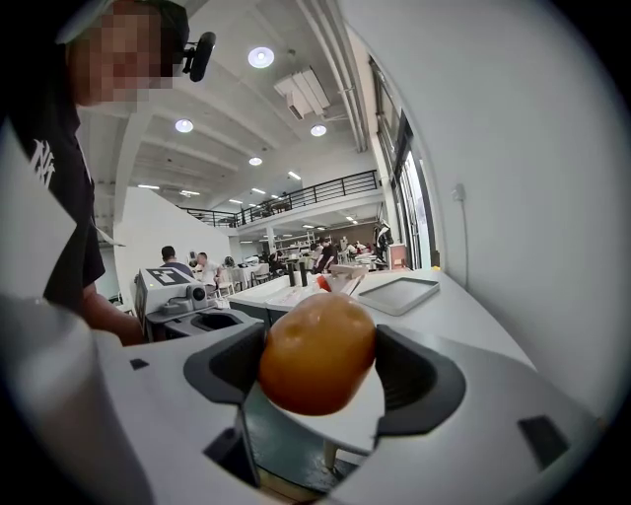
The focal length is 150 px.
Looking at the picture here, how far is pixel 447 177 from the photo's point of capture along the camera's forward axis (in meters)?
0.702

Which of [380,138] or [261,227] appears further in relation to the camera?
[261,227]

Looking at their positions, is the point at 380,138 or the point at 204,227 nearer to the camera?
the point at 380,138

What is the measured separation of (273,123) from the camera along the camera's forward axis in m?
3.921

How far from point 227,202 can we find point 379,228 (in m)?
6.515

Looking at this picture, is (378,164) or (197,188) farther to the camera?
(197,188)

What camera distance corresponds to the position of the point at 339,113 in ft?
12.321

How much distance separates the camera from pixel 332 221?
244.86 inches

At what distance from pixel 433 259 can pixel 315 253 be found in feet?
9.482

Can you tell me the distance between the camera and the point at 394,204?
4044 mm

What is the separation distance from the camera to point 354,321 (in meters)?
0.074

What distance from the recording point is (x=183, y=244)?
369.6cm

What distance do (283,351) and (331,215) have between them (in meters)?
5.987

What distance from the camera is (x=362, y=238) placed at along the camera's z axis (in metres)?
6.170

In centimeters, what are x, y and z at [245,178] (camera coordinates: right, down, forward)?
(-309.2, -315.8, 560.8)

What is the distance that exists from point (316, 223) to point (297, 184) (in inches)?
71.30

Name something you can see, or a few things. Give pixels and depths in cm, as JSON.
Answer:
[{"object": "food", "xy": [318, 352], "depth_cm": 6.1}]

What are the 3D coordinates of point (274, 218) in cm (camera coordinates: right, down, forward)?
(-179.2, -139.9, 600.4)
